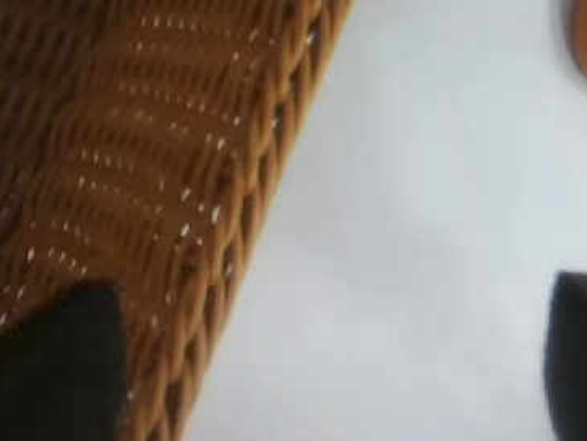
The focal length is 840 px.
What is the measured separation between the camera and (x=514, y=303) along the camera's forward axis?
417mm

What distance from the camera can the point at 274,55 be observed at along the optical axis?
213 mm

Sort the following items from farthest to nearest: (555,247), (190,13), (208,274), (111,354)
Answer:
(555,247) → (190,13) → (208,274) → (111,354)

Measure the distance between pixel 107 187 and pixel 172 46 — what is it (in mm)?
45

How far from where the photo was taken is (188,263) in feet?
0.696

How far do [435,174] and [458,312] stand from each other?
0.070 meters

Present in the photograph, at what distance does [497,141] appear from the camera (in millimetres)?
388

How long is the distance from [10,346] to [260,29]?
0.452 feet

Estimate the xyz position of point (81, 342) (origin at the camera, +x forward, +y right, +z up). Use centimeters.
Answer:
(10.9, -2.6, -1.5)

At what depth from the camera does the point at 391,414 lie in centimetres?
38.8

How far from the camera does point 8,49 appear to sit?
0.251 meters

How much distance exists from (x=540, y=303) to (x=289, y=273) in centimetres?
15.7

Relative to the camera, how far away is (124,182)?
24.0 cm

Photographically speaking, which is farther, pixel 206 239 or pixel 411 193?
pixel 411 193

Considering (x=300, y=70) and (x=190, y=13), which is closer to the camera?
(x=300, y=70)

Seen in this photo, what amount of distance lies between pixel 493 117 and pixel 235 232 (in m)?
0.211

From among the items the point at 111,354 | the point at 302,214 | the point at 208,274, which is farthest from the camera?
the point at 302,214

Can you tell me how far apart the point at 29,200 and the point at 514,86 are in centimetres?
23.0

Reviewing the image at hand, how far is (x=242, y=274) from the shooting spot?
0.702 ft

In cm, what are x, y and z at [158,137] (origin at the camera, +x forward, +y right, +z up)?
(23.6, -3.8, 2.3)

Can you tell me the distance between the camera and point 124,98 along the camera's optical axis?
0.251 meters

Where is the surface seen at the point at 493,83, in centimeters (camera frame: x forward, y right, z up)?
(38.0, 9.3, 6.3)
